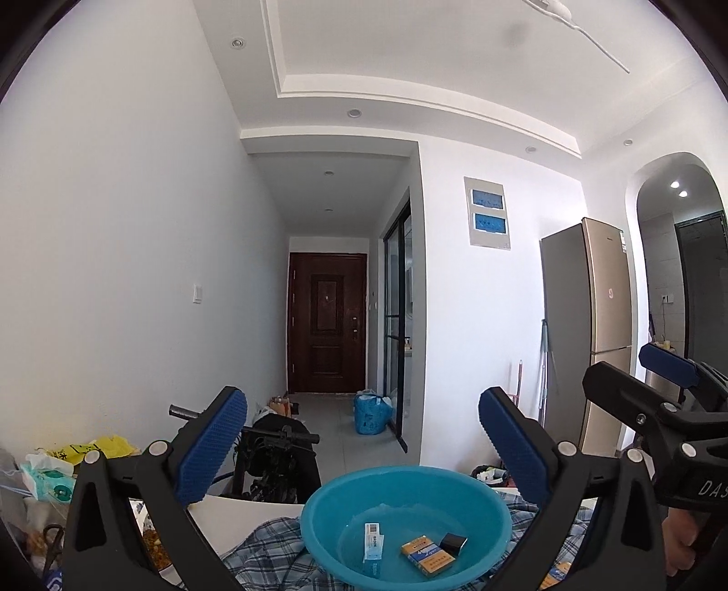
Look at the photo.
Question: What depth does the camera see the point at (235, 298) at?
Answer: Estimated at 1.8 meters.

Question: Estimate the distance that separates the point at (445, 408) and the point at (258, 298).
Answer: Straight line: 1.9 meters.

Question: How much distance separates the camera from the point at (258, 298)?
Answer: Estimated at 2.5 meters.

Question: Q: distance between the point at (583, 271) and the point at (323, 344)?
Answer: About 3.6 meters apart.

Question: Please estimate how far the point at (235, 298) lies from the point at (500, 234).
Answer: About 1.9 meters apart.

Question: Say the depth of the point at (445, 408).
Answer: It's 1.6 meters away.

Question: I'm trying to tell which is farther from the camera, the point at (130, 282) or the point at (500, 234).
Answer: Looks like the point at (500, 234).

